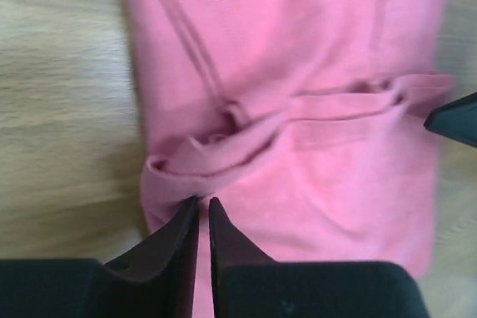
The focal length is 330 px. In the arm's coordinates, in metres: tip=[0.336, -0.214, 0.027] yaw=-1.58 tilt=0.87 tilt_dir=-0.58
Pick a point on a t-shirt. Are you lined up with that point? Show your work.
T-shirt: at (322, 44)
Spot straight below the gripper: (184, 191)
Gap right in the picture ~ 0.089 m
Gap up in the picture ~ 0.078 m
Picture right, in the arm's axes = (cos(yaw), sin(yaw)) = (cos(-1.58), sin(-1.58)) = (-0.009, -1.000)
Picture up, in the arm's axes = (-sin(yaw), cos(yaw)) = (1.000, -0.009)
Move = gap right * picture right + gap up * picture up = 0.089 * (-0.009, -1.000) + 0.078 * (1.000, -0.009) = (0.077, -0.090) m
New position = tip + move = (0.336, -0.214) + (0.077, -0.090) = (0.413, -0.304) m
Distance to move = sqrt(0.077**2 + (-0.090)**2) = 0.118 m
Lined up (within 0.02 m)? 0.118 >= 0.02, so no
